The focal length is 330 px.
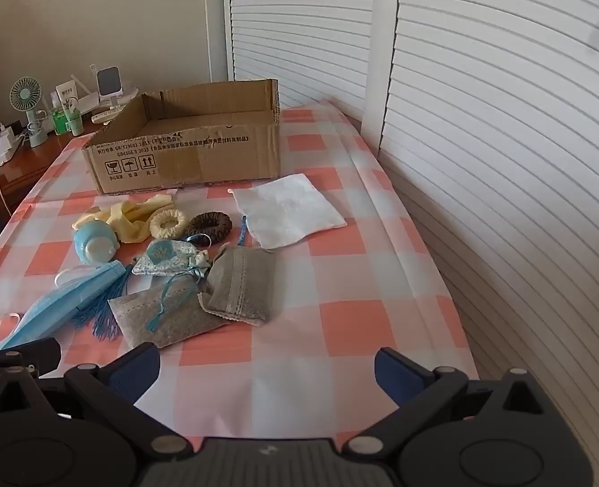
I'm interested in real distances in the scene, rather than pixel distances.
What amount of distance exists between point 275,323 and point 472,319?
0.365 meters

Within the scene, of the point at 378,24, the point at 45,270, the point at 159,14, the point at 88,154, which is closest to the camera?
the point at 45,270

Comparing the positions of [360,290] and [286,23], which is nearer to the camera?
[360,290]

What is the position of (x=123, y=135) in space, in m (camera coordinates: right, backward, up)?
(-0.280, -0.468, 0.182)

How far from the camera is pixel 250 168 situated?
403mm

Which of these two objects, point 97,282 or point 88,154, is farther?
point 88,154

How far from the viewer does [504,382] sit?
74 millimetres

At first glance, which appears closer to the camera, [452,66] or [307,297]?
[307,297]

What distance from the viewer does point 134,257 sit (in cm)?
31.9

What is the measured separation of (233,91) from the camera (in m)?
0.561

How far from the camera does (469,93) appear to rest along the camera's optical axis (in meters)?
0.355

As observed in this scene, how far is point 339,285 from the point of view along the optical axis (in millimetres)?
294

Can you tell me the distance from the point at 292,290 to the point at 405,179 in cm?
32.8

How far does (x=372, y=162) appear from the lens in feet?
1.553

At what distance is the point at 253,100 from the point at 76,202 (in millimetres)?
358

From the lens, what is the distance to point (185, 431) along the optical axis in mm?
189

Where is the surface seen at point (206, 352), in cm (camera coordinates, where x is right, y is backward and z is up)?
(-7.0, -23.6, -8.2)

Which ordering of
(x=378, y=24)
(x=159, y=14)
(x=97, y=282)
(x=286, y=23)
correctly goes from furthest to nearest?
(x=159, y=14)
(x=286, y=23)
(x=378, y=24)
(x=97, y=282)

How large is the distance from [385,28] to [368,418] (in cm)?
50.4

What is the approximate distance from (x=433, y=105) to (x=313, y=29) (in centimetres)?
37.4

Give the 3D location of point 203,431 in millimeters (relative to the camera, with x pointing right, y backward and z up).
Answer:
(-62, -190, -124)

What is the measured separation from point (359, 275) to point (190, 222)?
0.599 feet

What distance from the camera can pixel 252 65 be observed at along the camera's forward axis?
36.63 inches
